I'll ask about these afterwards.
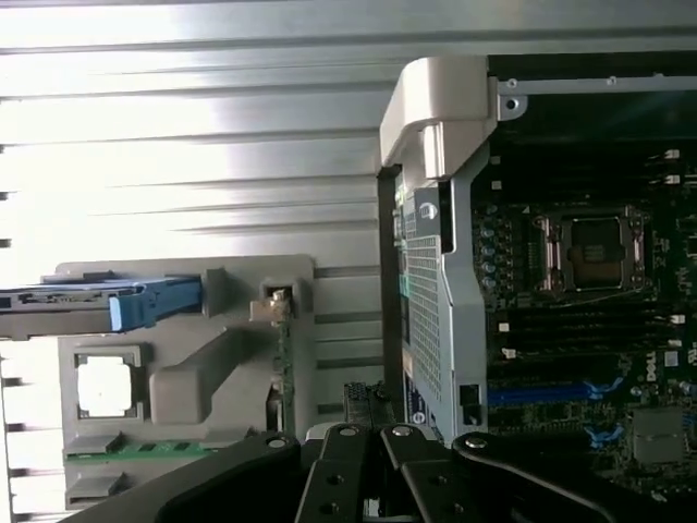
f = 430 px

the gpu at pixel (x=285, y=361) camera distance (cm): 30
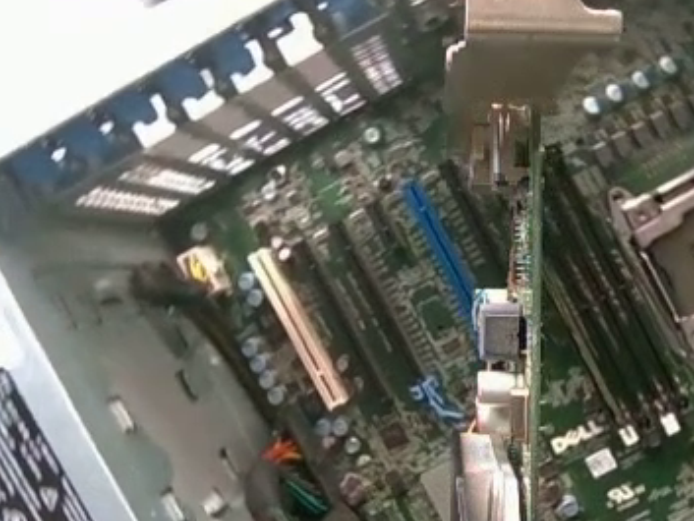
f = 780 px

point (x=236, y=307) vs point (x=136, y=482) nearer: point (x=136, y=482)
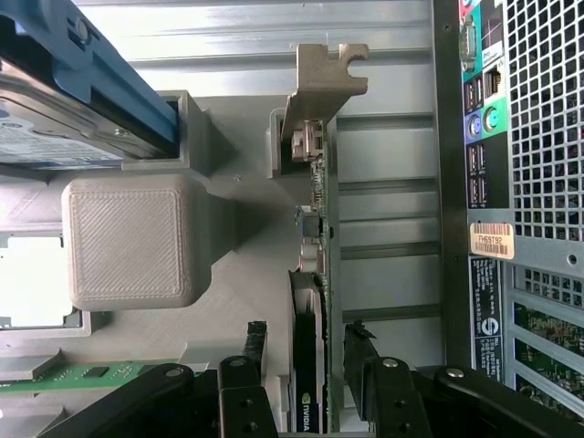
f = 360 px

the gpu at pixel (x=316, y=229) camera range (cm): 14
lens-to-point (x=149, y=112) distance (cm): 14
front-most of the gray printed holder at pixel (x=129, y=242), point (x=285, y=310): gray printed holder at pixel (x=129, y=242)
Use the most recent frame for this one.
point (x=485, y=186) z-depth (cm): 19
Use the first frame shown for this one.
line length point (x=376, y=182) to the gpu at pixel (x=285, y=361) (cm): 17
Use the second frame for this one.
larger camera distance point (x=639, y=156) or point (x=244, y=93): point (x=639, y=156)
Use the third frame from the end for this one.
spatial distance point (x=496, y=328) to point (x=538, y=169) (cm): 14
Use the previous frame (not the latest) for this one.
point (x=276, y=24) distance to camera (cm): 28
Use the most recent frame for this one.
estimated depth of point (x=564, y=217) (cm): 14
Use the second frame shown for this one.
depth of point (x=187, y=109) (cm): 29
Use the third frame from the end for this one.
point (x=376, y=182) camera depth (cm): 37
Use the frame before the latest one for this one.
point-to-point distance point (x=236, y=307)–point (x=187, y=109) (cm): 13
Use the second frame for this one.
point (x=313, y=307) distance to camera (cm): 40
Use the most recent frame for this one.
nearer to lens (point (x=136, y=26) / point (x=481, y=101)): point (x=481, y=101)
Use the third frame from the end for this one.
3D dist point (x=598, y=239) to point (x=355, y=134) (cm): 22
